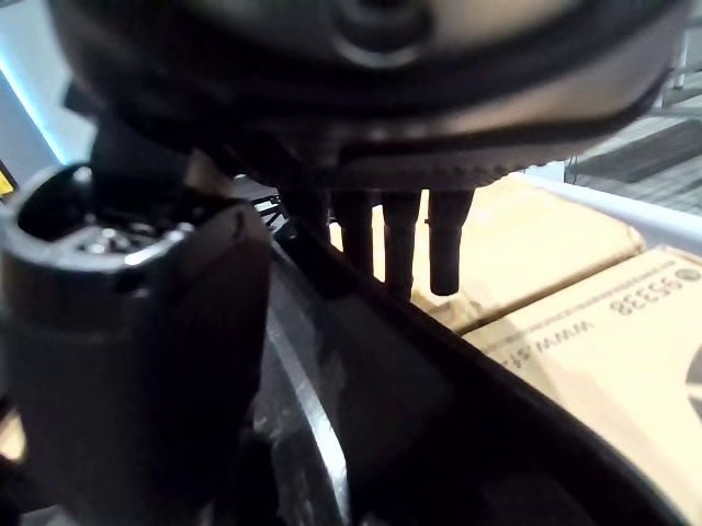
From the look of it, pixel (256, 279) is 65 millimetres from the camera.
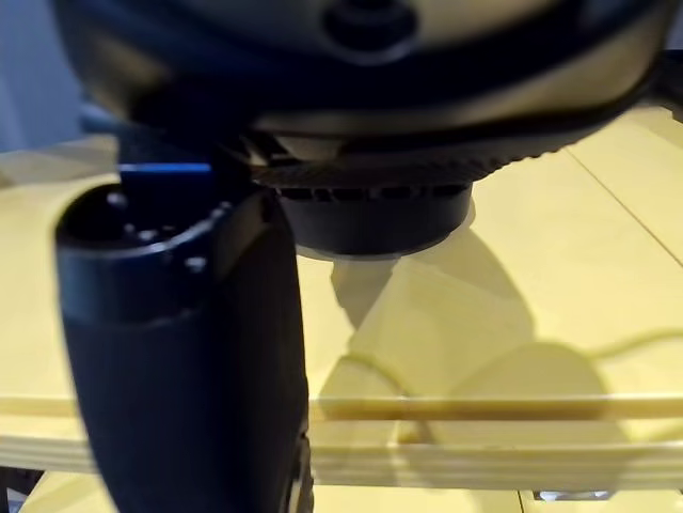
From the look of it, pixel (250, 352) is 58 millimetres from the camera.
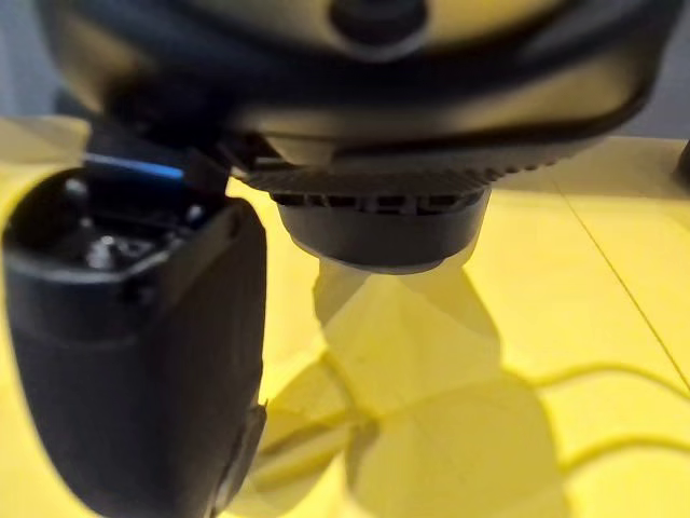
From the look of it, pixel (532, 27) is 41 millimetres from the camera.
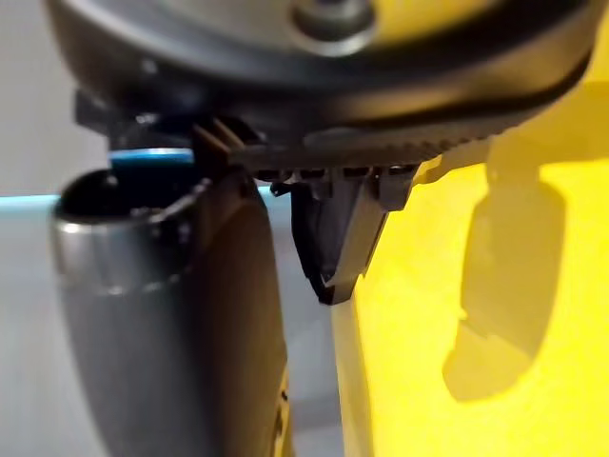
From the look of it, pixel (520, 280) is 113 millimetres from the camera.
